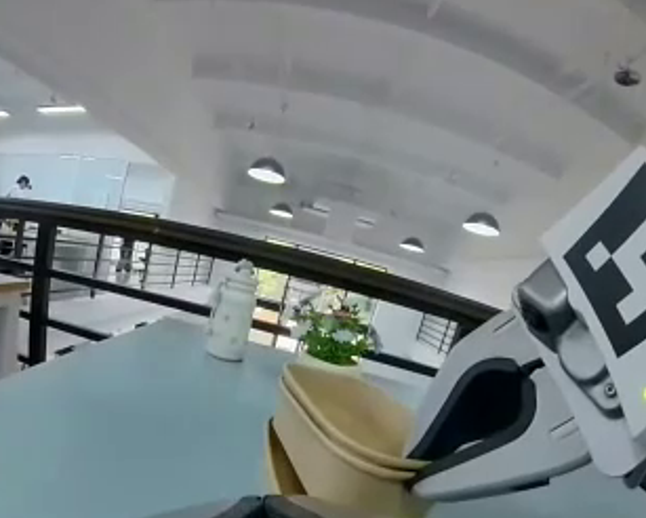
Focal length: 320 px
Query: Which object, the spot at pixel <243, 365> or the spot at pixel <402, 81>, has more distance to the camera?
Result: The spot at pixel <402, 81> sits farther back.
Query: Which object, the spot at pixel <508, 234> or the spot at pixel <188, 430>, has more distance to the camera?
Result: The spot at pixel <508, 234> sits farther back.
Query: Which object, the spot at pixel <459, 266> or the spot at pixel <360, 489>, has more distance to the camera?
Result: The spot at pixel <459, 266> sits farther back.
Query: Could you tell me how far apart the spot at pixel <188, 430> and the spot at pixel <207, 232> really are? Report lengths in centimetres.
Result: Approximately 69.1 centimetres.
